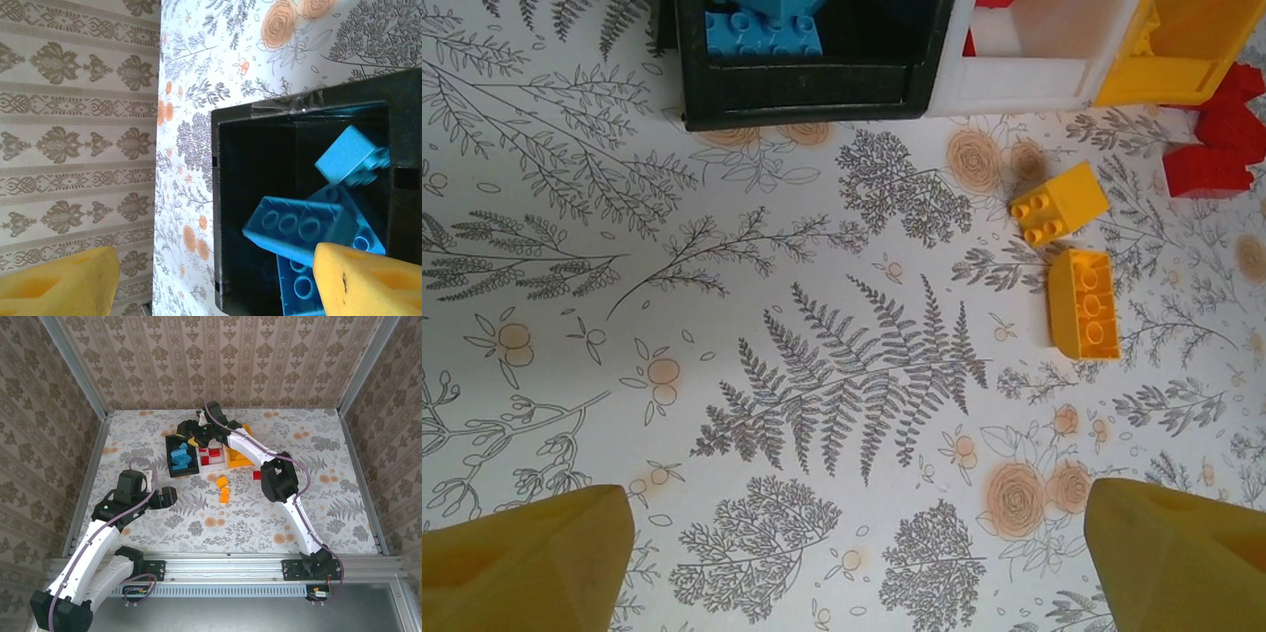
Please state the horizontal and vertical adjustment that aligns the gripper's axis with the orange container near x=1187, y=53. No need to be exact.
Right by 23 centimetres and up by 8 centimetres.

how far ahead along the gripper direction is the orange container near x=1187, y=53
No need to be exact.
33 centimetres.

